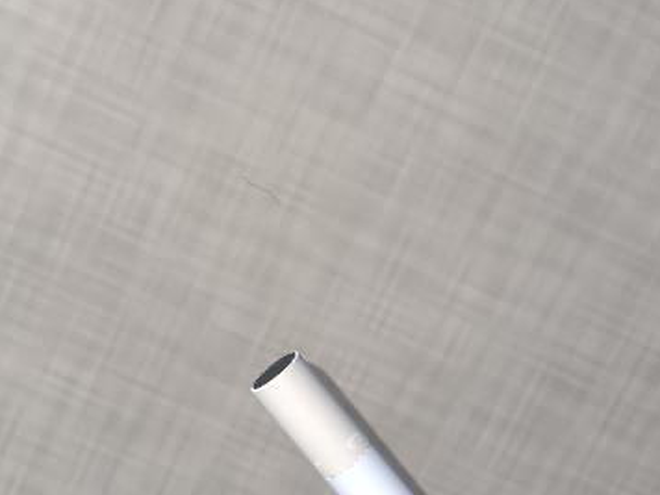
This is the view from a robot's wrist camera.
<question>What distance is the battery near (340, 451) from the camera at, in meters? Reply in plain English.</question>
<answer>In camera coordinates, the battery near (340, 451) has a depth of 0.223 m.</answer>
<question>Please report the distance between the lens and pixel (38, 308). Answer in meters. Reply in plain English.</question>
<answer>From where the picture was taken, pixel (38, 308) is about 0.228 m away.</answer>
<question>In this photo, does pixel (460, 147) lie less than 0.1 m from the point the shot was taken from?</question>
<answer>no</answer>
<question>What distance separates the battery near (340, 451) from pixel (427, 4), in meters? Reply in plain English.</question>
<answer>The straight-line distance between the battery near (340, 451) and pixel (427, 4) is 0.104 m.</answer>
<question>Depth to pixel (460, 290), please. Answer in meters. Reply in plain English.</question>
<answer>The image puts pixel (460, 290) at a depth of 0.235 m.</answer>
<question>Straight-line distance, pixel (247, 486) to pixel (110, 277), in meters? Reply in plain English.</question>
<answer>The real-world distance between pixel (247, 486) and pixel (110, 277) is approximately 0.062 m.</answer>
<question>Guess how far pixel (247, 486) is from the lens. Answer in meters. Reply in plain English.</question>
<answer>In this image, the depth of pixel (247, 486) is roughly 0.237 m.</answer>
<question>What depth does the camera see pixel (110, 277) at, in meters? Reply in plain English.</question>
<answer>Seen from the camera, pixel (110, 277) lies at a depth of 0.229 m.</answer>
